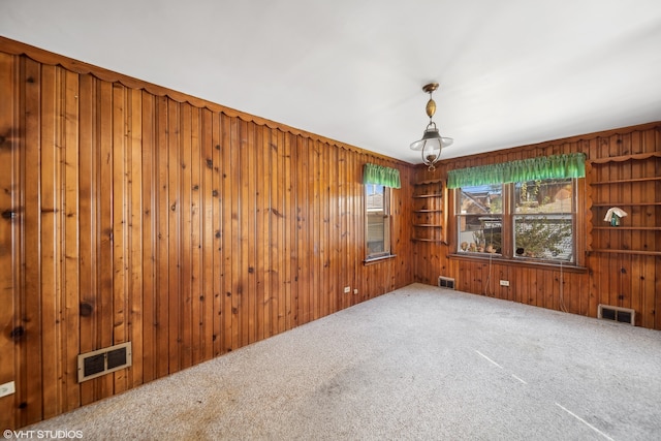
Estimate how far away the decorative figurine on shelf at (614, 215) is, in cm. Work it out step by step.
Opposite edges: (610, 207), (625, 216)
Actual size ≈ 22.6 cm
Apparent size = sqrt((625 - 610)^2 + (216 - 207)^2) = 17 px
Focal length ≈ 260 px
Depth = focal length * actual size / apparent size = 260 * 22.6 / 17 = 345.6 cm
